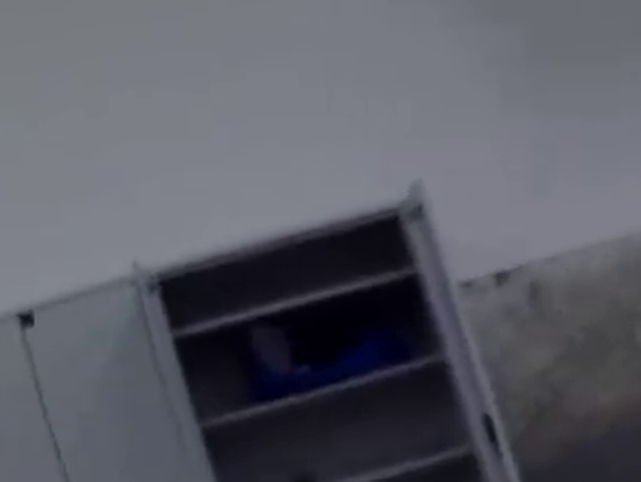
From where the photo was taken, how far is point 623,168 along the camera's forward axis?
13.733 ft

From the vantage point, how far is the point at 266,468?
146.93 inches

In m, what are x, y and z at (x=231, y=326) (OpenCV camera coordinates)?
(-0.344, 0.326, 3.850)

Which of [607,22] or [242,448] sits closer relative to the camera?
[242,448]

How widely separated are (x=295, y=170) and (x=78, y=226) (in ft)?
2.961

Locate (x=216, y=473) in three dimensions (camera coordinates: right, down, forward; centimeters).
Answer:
(-40.0, 87.8, 372.3)

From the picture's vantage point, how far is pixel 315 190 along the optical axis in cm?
403.4

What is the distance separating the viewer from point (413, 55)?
4.185 metres

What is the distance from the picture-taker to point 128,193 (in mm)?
3951

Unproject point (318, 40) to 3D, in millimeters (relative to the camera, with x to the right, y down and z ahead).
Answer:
(-14, -850, 4163)

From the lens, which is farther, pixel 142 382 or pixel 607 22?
pixel 607 22

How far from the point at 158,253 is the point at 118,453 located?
0.839 meters

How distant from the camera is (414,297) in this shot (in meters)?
3.856

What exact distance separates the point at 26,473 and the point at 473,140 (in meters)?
2.242

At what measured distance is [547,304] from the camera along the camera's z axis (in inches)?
162.46

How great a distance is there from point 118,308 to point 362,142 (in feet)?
4.011

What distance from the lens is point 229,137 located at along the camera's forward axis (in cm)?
403.9

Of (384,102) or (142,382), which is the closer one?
(142,382)

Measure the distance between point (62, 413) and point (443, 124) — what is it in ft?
6.352

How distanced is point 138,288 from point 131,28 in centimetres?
123.1

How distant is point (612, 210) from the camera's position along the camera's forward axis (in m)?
4.153
